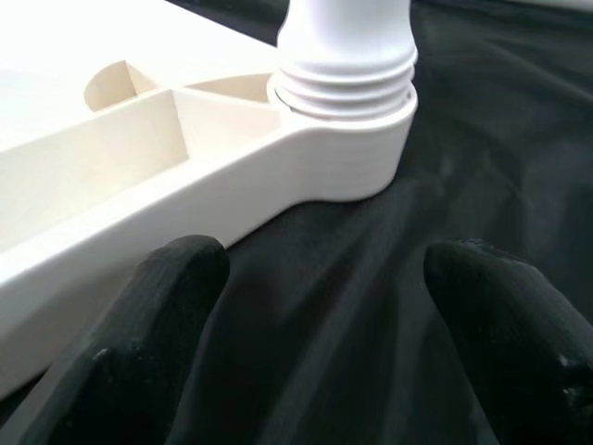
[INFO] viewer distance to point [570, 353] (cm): 5.7
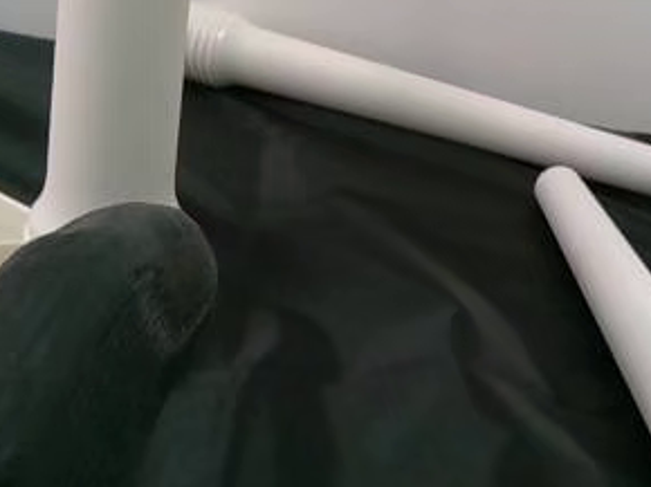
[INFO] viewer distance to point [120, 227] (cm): 8.9
